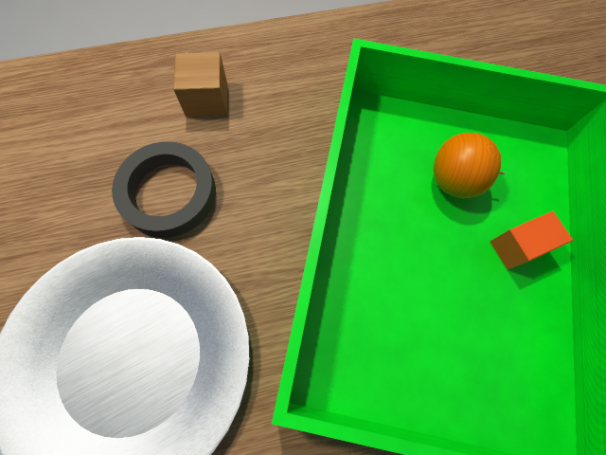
- At what distance from the camera does the plate at (123, 355) appear in cm? Use a full sentence.
- Along the camera's viewing axis, the plate at (123, 355) is 37.2 cm out.
- How far into the scene is the block at (530, 240), counting from the camera in cm? Use a full sentence.
- The block at (530, 240) has a depth from the camera of 37.9 cm.
- What distance is point (161, 427) from the camera at in cm? Use a full sentence.
- From the viewpoint of this photo, point (161, 427) is 35.1 cm away.
- how far away is point (31, 235) from the camera in this shot
Measure in cm. Use a full sentence.
- From where the picture was taken, point (31, 235) is about 41.4 cm away.
- Let me know the depth of point (550, 272). Measure in cm. Use a full sentence.
- The estimated depth of point (550, 272) from the camera is 41.3 cm.
- Would point (208, 245) be more than 60 cm from the camera in this shot? (Y/N)
- N.
